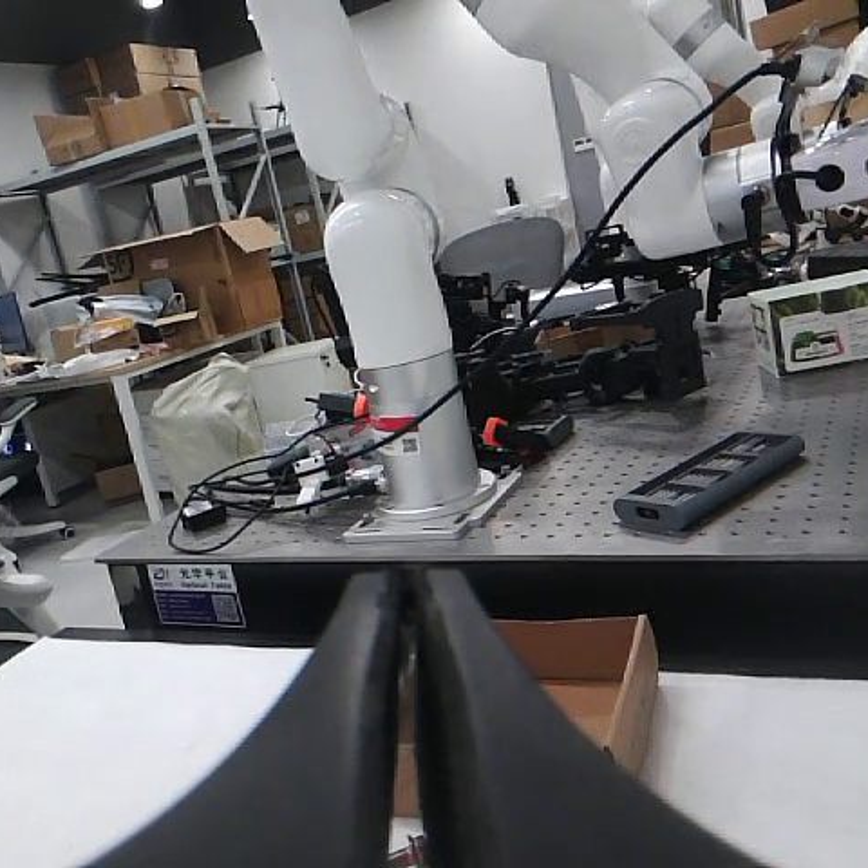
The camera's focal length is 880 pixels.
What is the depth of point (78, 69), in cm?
606.1
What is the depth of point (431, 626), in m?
0.10
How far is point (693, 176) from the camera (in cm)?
77.1
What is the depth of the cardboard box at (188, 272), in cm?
422.7
